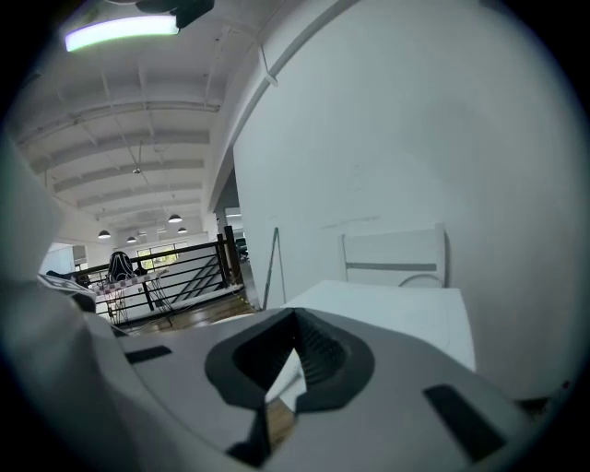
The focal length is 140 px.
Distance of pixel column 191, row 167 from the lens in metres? Roughly 3.371 metres.
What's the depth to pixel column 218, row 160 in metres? The camera is 1.947 metres from pixel column 218, row 160.
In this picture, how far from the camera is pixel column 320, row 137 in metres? 0.548 metres from the camera.
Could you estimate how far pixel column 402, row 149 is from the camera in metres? I'd estimate 0.327 metres.
